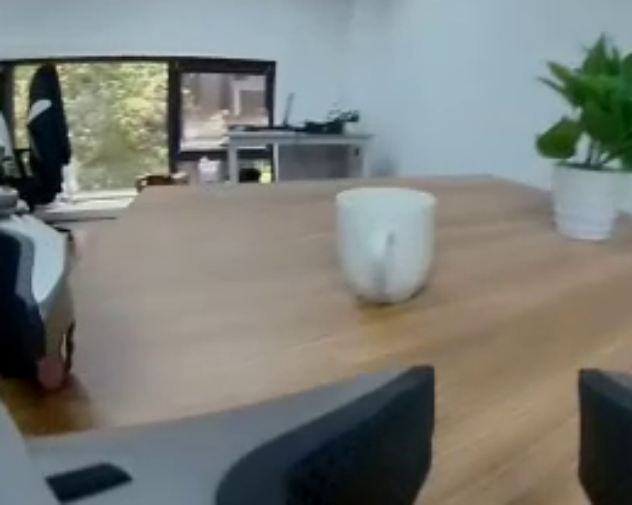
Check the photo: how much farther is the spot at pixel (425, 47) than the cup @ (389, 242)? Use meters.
1.88
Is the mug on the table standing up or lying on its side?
standing upright
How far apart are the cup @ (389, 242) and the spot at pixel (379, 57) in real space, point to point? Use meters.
3.29
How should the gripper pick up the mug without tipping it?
Close the jaws gently around its sides, keep it level, and lift it straight up.
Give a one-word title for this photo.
Mug
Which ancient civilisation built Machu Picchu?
the Inca
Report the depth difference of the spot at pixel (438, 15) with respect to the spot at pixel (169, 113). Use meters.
-1.48
